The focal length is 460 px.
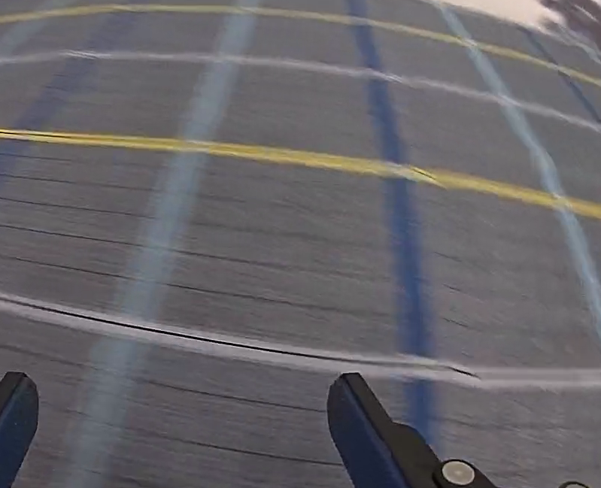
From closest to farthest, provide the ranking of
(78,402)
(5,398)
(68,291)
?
(5,398) < (78,402) < (68,291)

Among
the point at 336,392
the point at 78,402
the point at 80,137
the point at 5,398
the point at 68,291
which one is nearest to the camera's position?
the point at 5,398

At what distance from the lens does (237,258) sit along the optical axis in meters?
0.18

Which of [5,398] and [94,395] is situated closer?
[5,398]

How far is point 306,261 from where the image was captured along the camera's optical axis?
0.19 meters

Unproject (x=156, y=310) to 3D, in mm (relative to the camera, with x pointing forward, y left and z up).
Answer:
(162, 52, -24)

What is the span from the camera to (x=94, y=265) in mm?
172

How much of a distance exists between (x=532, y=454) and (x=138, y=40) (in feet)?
1.18

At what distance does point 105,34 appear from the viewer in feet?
1.09

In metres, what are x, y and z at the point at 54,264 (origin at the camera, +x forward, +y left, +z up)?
(0.170, 0.100, -0.008)

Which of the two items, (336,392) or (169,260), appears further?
(169,260)

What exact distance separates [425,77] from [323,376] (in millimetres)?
247

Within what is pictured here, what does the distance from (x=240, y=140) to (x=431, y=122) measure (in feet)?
0.40

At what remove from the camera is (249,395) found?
0.476 ft

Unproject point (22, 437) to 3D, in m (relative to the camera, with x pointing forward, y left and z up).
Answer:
(0.082, 0.059, -0.044)

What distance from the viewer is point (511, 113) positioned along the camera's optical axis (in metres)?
0.30

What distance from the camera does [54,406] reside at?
0.13 metres

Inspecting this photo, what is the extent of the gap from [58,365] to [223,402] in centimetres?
6.0

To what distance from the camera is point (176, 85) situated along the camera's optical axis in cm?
27.4

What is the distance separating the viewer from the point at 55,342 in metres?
0.15

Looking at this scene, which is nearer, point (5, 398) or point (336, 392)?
point (5, 398)

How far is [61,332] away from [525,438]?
0.573 feet

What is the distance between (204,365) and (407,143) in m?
0.17
